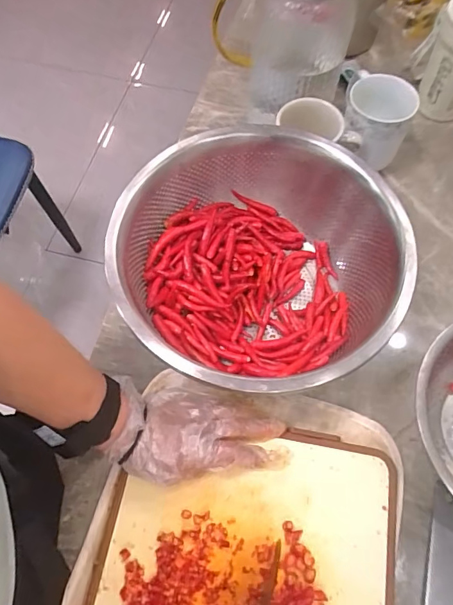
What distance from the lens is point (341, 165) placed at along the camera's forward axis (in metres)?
0.46

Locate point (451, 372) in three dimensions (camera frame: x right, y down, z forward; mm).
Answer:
(241, 75, 477)

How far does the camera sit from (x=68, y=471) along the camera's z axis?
0.45 meters

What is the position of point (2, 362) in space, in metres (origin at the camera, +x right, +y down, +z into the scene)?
(-0.140, 0.038, 0.278)

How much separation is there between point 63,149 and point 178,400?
5.249 ft

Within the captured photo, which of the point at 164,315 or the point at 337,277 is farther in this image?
the point at 337,277

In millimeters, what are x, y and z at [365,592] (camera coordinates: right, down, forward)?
(122, 255, 391)

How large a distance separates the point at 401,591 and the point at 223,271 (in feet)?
1.15

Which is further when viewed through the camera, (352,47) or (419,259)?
(352,47)

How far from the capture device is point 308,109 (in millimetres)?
526

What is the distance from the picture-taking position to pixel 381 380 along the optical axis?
1.608 ft

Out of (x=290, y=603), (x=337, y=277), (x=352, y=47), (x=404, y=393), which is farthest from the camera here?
(x=352, y=47)

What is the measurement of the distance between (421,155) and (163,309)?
1.406 feet

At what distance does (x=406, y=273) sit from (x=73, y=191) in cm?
161.2

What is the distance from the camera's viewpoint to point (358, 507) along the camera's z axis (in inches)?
16.55

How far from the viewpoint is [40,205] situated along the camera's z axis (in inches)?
43.64

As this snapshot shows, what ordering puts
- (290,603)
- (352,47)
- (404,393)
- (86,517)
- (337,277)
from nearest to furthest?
(290,603) → (86,517) → (404,393) → (337,277) → (352,47)

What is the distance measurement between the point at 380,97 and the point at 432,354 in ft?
1.05

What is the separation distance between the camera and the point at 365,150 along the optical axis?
54.8 centimetres

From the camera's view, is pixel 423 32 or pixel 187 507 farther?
pixel 423 32

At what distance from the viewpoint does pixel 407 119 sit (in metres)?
0.52

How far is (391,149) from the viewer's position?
55.0cm

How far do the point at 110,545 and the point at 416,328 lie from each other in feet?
1.29
